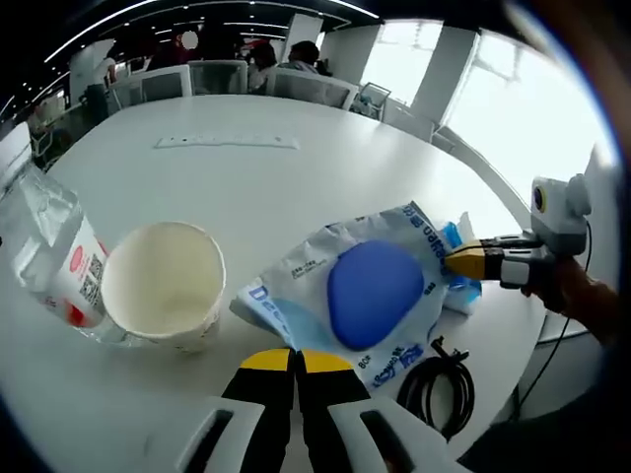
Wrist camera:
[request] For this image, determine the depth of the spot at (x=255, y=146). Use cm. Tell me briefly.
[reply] Estimated at 37.3cm.
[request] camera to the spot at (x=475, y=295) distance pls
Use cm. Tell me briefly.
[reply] Around 20.4cm.
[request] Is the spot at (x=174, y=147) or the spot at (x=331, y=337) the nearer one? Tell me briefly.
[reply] Should be the spot at (x=331, y=337).
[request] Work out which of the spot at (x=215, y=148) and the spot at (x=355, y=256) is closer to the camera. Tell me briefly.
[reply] Should be the spot at (x=355, y=256).
